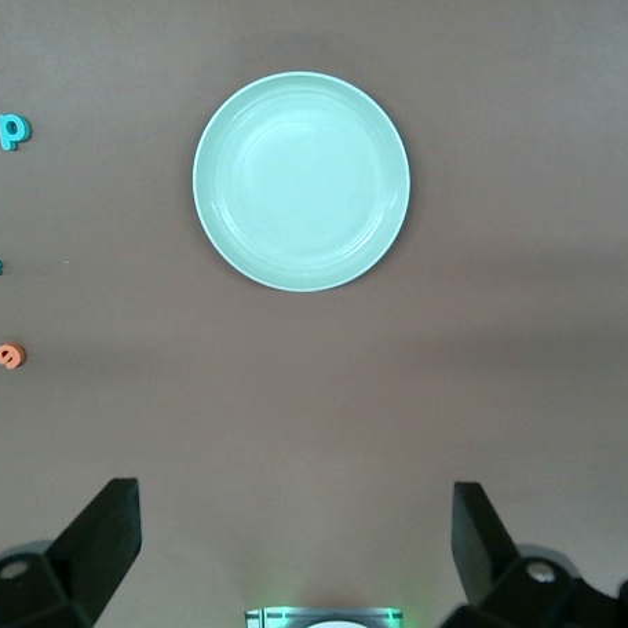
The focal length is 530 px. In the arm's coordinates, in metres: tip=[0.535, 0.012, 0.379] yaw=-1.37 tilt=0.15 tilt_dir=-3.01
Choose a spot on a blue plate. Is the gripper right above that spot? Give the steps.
Blue plate: at (300, 170)
Where the gripper would land: (325, 261)
Error right in the image ≈ -0.023 m
Error up in the image ≈ 0.087 m
Image right, in the arm's axes = (cos(yaw), sin(yaw)) = (cos(-1.37), sin(-1.37)) = (0.199, -0.980)
Image up, in the arm's axes = (-sin(yaw), cos(yaw)) = (0.980, 0.199)
Move = error right * image right + error up * image up = -0.023 * (0.199, -0.980) + 0.087 * (0.980, 0.199) = (0.081, 0.040) m
New position = tip + move = (0.535, 0.012) + (0.081, 0.040) = (0.616, 0.052) m
Distance to move = sqrt(0.081^2 + 0.040^2) = 0.090 m
Lined up (within 0.02 m)? 0.090 >= 0.02, so no
